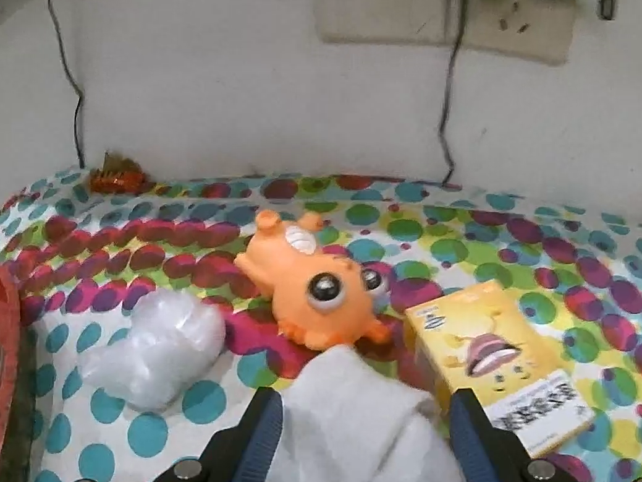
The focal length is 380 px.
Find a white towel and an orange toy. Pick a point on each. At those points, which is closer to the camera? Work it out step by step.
White towel: pixel (361, 450), depth ≈ 11.5 cm
Orange toy: pixel (320, 294), depth ≈ 15.9 cm
Depths: 11.5 < 15.9
Closer to the camera: white towel
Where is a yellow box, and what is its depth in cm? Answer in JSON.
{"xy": [471, 339], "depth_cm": 16.0}
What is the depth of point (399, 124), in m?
0.263
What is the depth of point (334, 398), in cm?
12.8
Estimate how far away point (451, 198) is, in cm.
27.9
